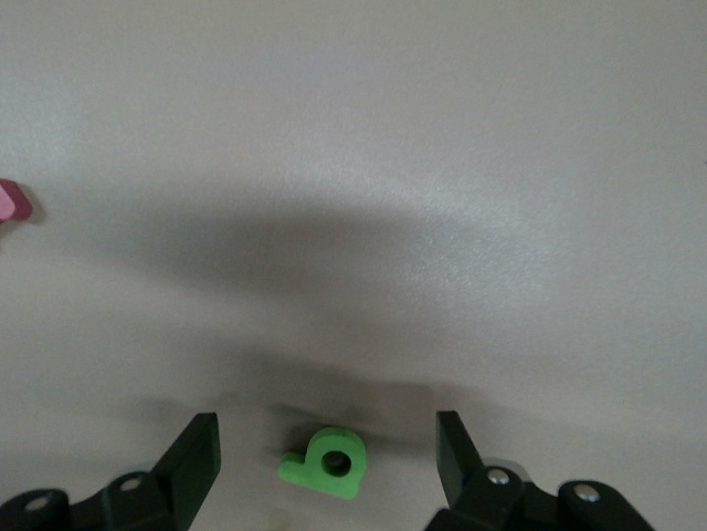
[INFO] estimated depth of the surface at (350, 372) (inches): 6.6
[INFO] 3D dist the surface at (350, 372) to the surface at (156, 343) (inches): 3.0
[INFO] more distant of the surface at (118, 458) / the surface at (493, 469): surface at (118, 458)
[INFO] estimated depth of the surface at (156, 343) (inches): 6.6
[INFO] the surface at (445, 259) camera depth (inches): 6.5
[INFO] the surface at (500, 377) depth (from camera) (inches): 6.6
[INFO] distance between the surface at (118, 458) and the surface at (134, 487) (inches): 3.1
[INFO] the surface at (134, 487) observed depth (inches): 4.1
